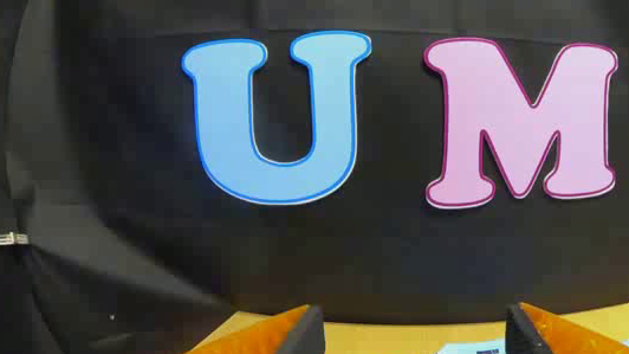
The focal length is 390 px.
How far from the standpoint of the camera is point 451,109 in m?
0.563

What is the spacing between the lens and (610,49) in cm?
47.7

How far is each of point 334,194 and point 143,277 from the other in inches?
18.82

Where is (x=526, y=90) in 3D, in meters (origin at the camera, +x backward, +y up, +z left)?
(-0.531, 0.156, -0.335)

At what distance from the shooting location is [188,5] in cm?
62.4

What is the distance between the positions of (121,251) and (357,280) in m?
0.500

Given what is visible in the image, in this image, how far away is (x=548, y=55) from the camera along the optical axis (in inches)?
20.12

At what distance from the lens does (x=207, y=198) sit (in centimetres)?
68.4

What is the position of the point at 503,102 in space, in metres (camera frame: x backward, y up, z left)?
(-0.542, 0.133, -0.294)

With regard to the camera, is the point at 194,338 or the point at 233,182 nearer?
the point at 233,182

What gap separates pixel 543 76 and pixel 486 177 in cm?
21.5

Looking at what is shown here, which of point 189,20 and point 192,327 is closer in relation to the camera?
point 189,20

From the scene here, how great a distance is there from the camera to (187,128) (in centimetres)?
66.1

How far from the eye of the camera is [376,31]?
569 mm

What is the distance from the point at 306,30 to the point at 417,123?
25.4cm

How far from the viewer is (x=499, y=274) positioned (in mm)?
631

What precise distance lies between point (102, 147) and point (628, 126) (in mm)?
1022

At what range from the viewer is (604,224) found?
55.0cm

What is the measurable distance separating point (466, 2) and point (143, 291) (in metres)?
0.894

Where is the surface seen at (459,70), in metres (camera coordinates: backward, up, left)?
(-0.549, 0.190, -0.222)

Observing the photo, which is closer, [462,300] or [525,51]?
[525,51]

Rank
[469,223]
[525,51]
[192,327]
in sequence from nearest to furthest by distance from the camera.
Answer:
[525,51], [469,223], [192,327]

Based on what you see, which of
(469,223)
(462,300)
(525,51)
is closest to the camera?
(525,51)
